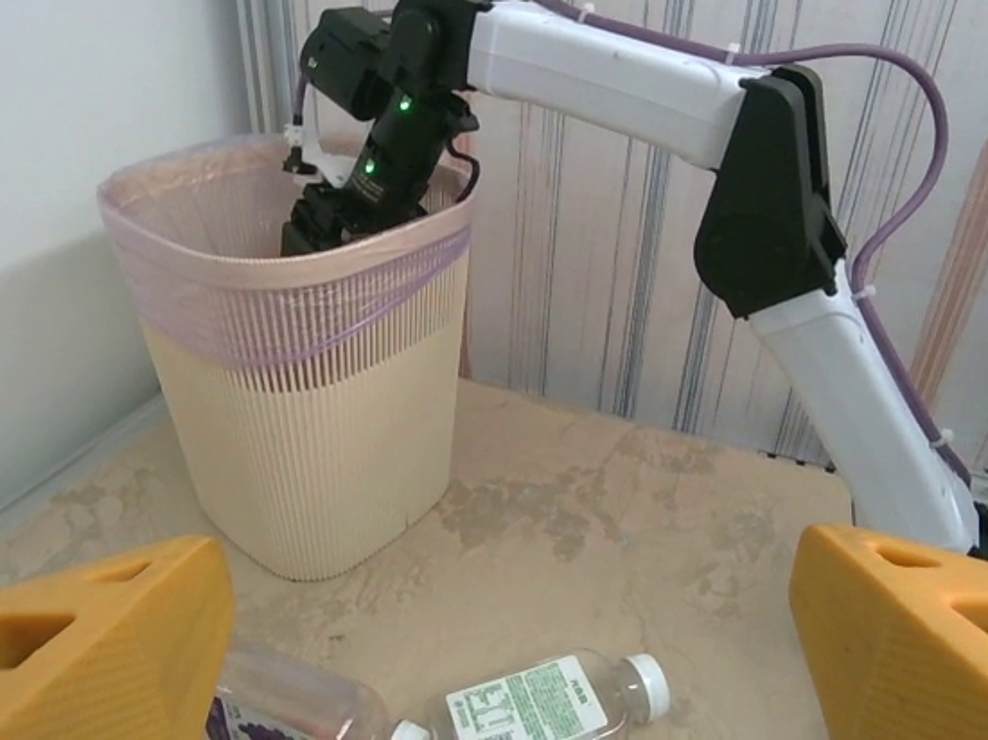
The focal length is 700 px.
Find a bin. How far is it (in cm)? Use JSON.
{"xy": [311, 399], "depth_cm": 48.4}
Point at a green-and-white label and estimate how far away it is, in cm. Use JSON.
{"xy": [552, 703], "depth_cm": 44.8}
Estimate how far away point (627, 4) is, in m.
0.67
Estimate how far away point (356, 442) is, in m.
0.53
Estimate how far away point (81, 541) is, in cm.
60.4
